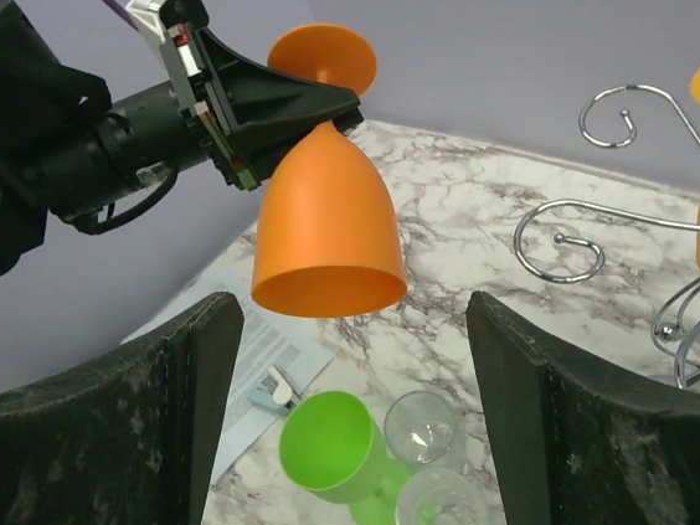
Is the orange foot disc near x=323, y=52 positioned to the left or right of the gripper in this frame?

left

Along the gripper's pointing direction, would the orange foot disc near x=323, y=52 lie beyond a 39 centimeters advance?

no

